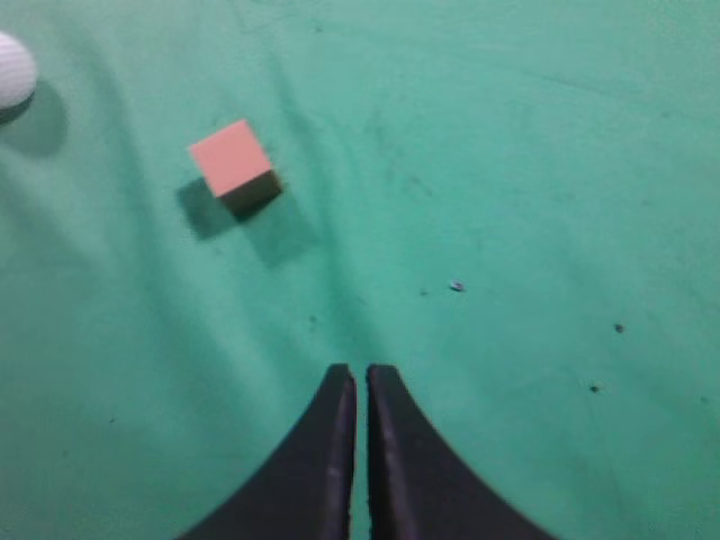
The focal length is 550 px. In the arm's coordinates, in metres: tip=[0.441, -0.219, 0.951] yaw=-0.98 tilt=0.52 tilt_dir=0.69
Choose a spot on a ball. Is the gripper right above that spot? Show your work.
Ball: at (14, 70)
Spot straight below the gripper: (370, 329)
Error right in the picture ≈ -0.182 m
Error up in the picture ≈ 0.136 m
Picture right, in the arm's axes = (cos(yaw), sin(yaw)) = (cos(-0.98), sin(-0.98)) = (0.557, -0.830)
Picture up, in the arm's axes = (-sin(yaw), cos(yaw)) = (0.830, 0.557)
Move = error right × picture right + error up × picture up = -0.182 × (0.557, -0.830) + 0.136 × (0.830, 0.557) = (0.012, 0.227) m
Goal = tip + move = (0.441, -0.219) + (0.012, 0.227) = (0.453, 0.008) m
Distance to move = √(0.012² + 0.227²) = 0.227 m
Lined up (within 0.02 m)? 0.227 ≥ 0.02, so no
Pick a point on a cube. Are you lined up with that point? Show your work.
Cube: at (233, 165)
Spot straight below the gripper: (370, 329)
Error right in the picture ≈ -0.065 m
Error up in the picture ≈ 0.081 m
Picture right, in the arm's axes = (cos(yaw), sin(yaw)) = (cos(-0.98), sin(-0.98)) = (0.557, -0.830)
Picture up, in the arm's axes = (-sin(yaw), cos(yaw)) = (0.830, 0.557)
Move = error right × picture right + error up × picture up = -0.065 × (0.557, -0.830) + 0.081 × (0.830, 0.557) = (0.031, 0.099) m
Goal = tip + move = (0.441, -0.219) + (0.031, 0.099) = (0.472, -0.120) m
Distance to move = √(0.031² + 0.099²) = 0.104 m
Lined up (within 0.02 m)? 0.104 ≥ 0.02, so no
